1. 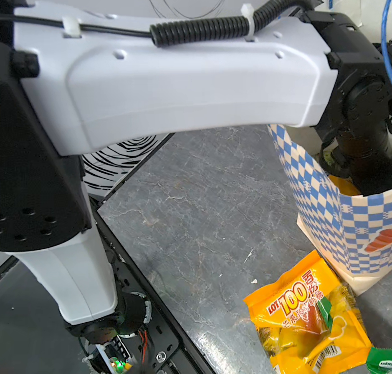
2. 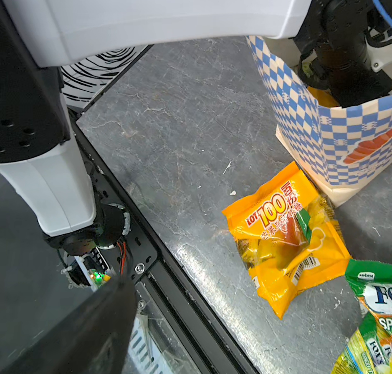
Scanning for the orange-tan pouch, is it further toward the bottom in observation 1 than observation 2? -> yes
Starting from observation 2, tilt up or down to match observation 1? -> up
